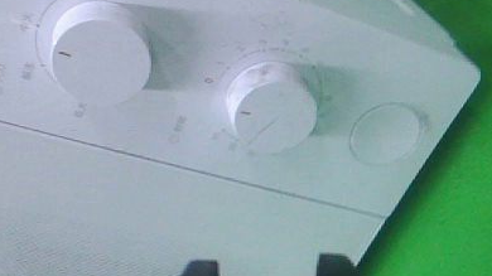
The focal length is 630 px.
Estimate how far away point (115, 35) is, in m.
0.231
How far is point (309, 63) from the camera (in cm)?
26.8
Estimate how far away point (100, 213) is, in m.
0.294
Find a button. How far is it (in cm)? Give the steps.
Pixel: (384, 135)
Edge pixels: (353, 155), (417, 115)
Size in the image = √((417 − 353)² + (155 − 115)²) = 75 px
True size ≈ 3.5 cm
Distance = focal length × true size / size in the image = 630 × 3.5 / 75 = 29.4 cm
